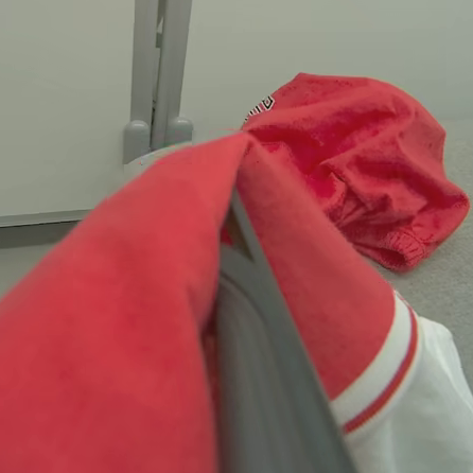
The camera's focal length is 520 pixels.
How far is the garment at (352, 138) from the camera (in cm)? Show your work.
True size ≈ 15.3 cm
Endpoints: (295, 78), (445, 236)
Size in pixels = √((445 - 295)² + (236 - 78)²) = 218 px
Distance = focal length · true size / size in pixels = 520 · 15.3 / 218 = 36.5 cm
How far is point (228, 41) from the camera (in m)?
0.778
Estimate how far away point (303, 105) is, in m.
0.375
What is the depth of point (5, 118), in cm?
75.3
